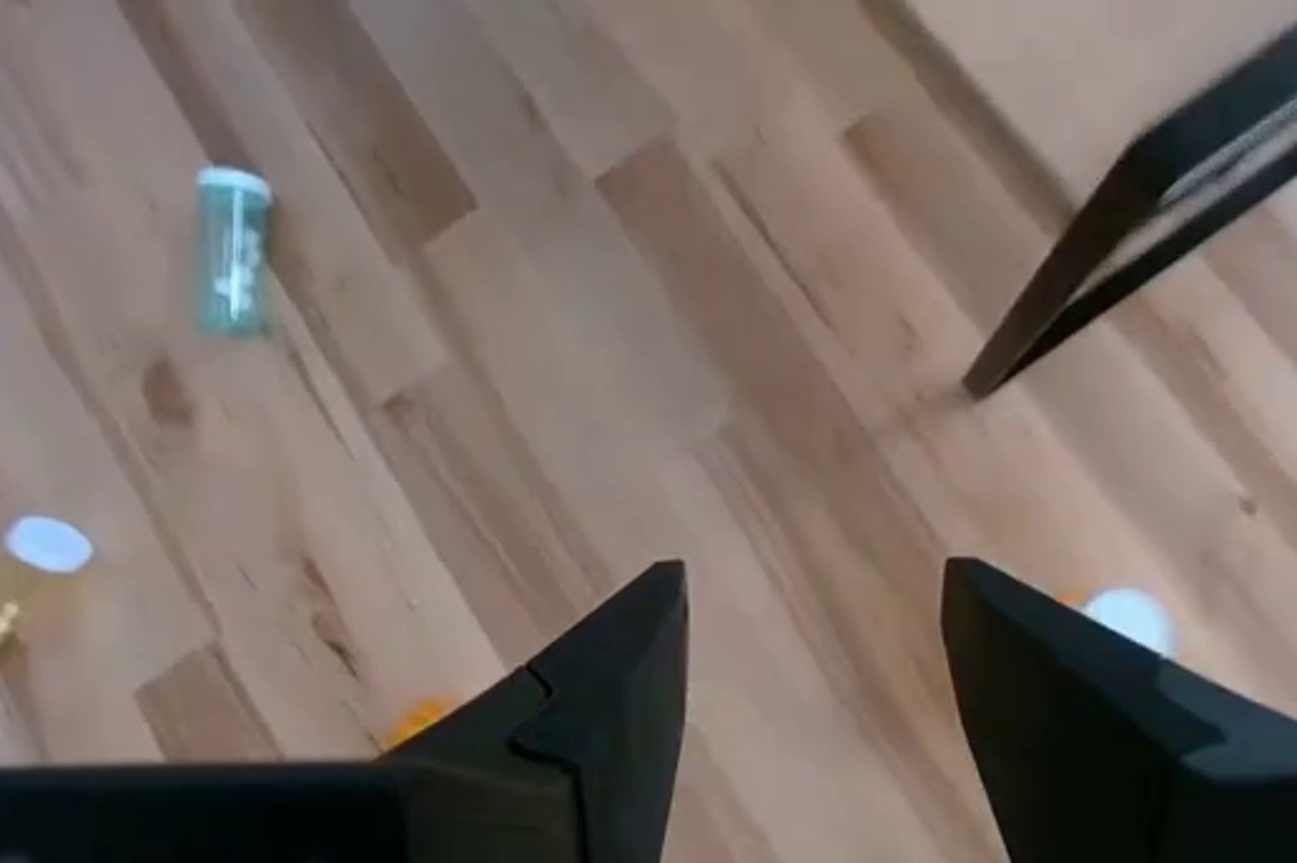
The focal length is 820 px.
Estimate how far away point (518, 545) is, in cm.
31.7
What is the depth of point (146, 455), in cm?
33.3
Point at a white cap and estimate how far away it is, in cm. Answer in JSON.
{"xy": [46, 543], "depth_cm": 31.9}
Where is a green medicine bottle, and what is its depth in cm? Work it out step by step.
Position in the image: (237, 191)
Endpoints: (233, 169), (233, 334)
Span in the image = 334 - 169 = 165 px
Actual span: about 6.6 cm
Distance = focal length * actual span / span in the image = 820 * 6.6 / 165 = 32.8 cm
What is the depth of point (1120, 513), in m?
0.30
